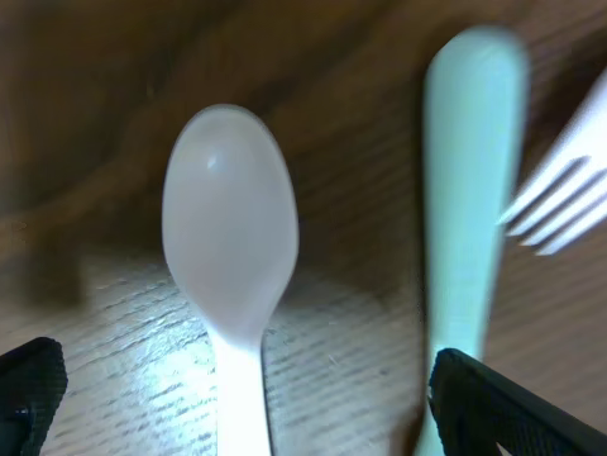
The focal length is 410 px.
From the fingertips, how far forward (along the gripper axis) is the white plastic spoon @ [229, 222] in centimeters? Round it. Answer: approx. 2 cm
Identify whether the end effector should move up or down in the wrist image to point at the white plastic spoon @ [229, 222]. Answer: up
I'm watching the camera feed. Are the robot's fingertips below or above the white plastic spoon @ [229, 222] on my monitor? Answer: below
